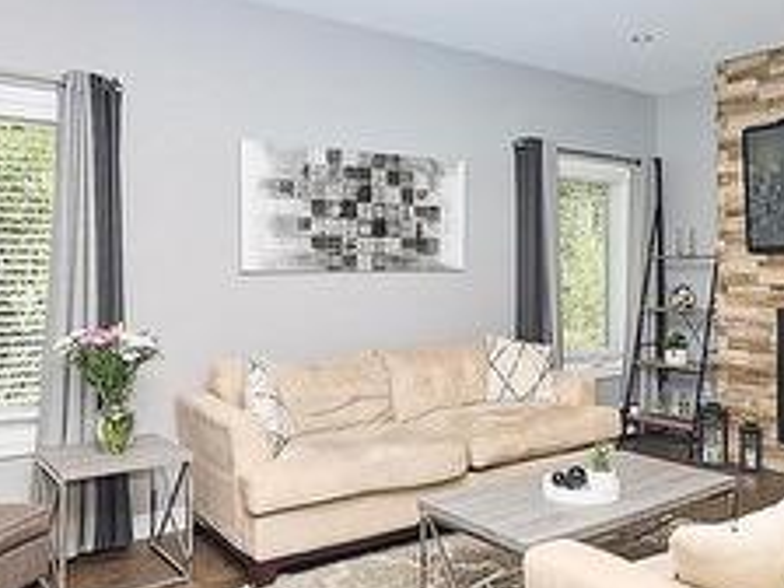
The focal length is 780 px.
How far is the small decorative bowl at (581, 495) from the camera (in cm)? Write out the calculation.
Opposite edges: (542, 491), (621, 487)
Physical span ≈ 29.2 cm
Span in the image = √((621 - 542)² + (491 - 487)²) = 79 px
Depth = focal length × physical span / span in the image = 780 × 29.2 / 79 = 288.3 cm
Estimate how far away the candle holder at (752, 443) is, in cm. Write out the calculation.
Opposite edges: (751, 420), (750, 473)
Physical span ≈ 34.0 cm
Span in the image = √((751 - 750)² + (473 - 420)²) = 53 px
Depth = focal length × physical span / span in the image = 780 × 34.0 / 53 = 500.4 cm
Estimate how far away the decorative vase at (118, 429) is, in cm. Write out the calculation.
Opposite edges: (117, 404), (117, 454)
Physical span ≈ 20.8 cm
Span in the image = 454 - 404 = 50 px
Depth = focal length × physical span / span in the image = 780 × 20.8 / 50 = 324.5 cm
